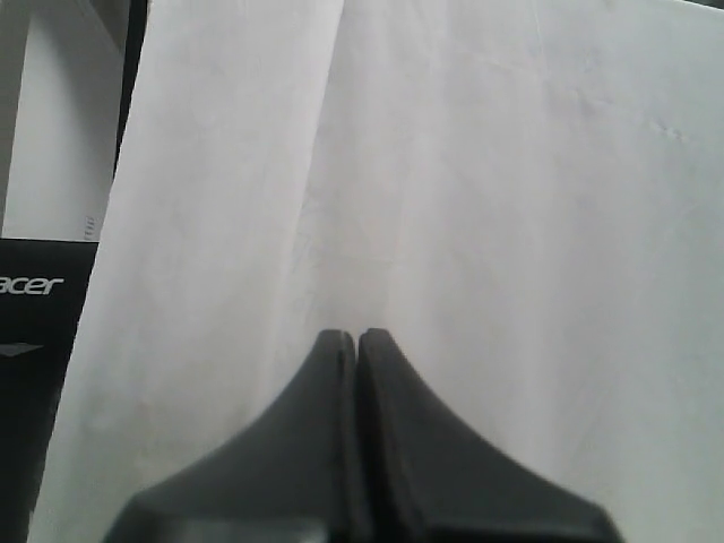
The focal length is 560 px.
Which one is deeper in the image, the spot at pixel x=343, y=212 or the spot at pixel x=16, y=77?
the spot at pixel x=16, y=77
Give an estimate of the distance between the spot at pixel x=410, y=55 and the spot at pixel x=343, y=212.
about 18.6 centimetres
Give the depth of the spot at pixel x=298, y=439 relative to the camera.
about 7.3 centimetres
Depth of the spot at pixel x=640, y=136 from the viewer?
about 64.6 centimetres
